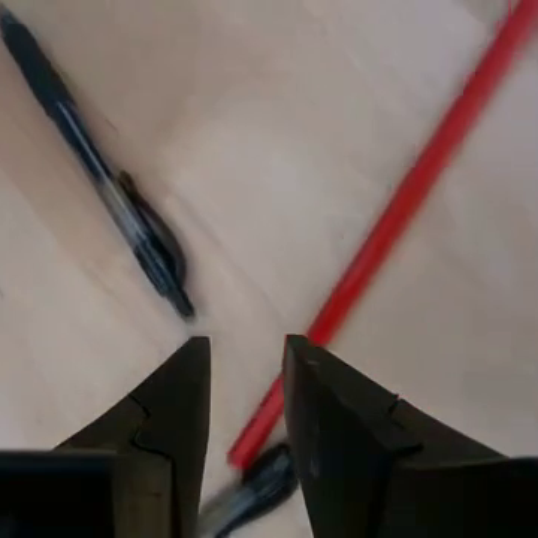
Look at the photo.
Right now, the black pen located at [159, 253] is 60 mm from the gripper tips.
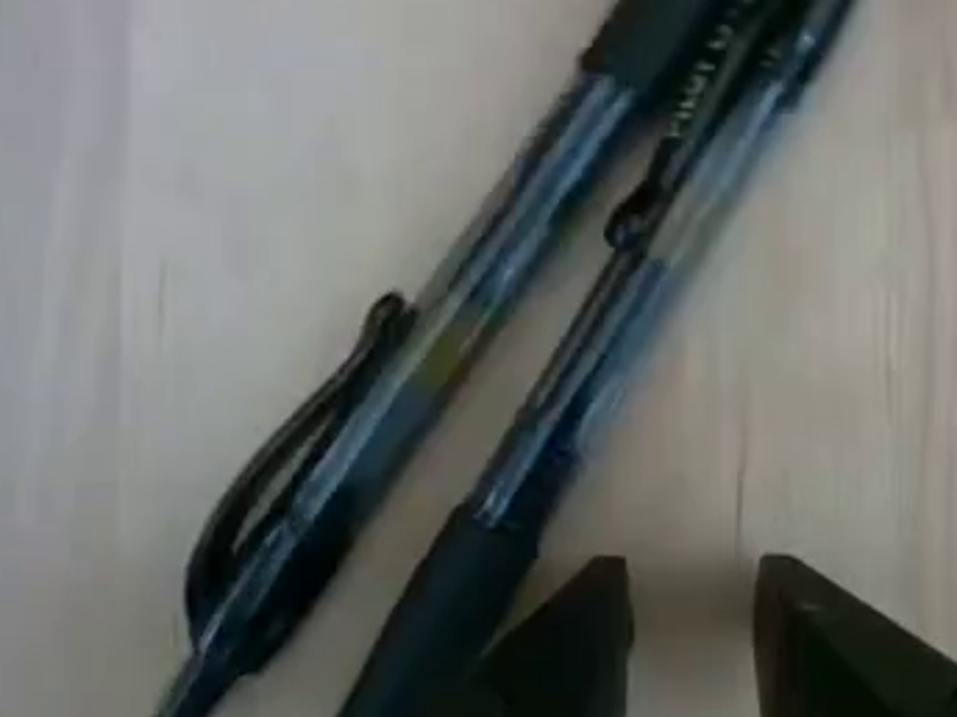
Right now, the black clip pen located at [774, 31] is 67 mm from the gripper tips.
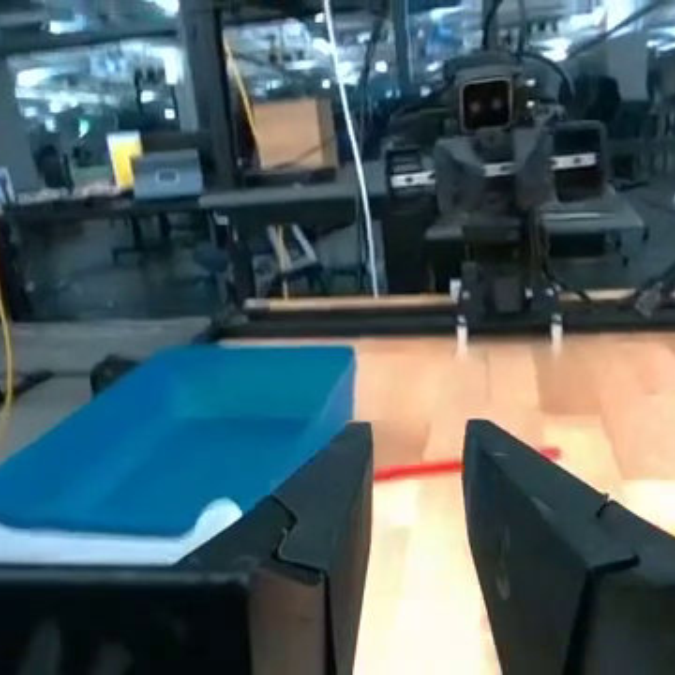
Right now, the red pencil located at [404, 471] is 346 mm from the gripper tips.
